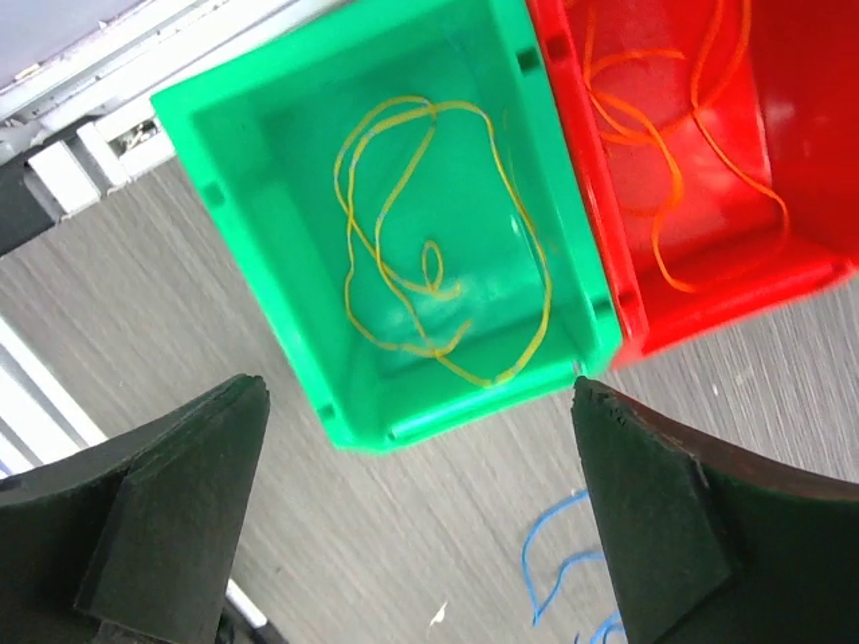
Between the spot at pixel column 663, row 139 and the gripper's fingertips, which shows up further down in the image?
In the image, the gripper's fingertips appear further down.

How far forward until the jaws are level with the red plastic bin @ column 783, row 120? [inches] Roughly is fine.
Something like 5 in.

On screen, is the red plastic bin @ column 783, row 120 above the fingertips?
Yes.

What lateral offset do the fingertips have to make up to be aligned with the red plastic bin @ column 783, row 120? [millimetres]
Something like 161 mm to the right.

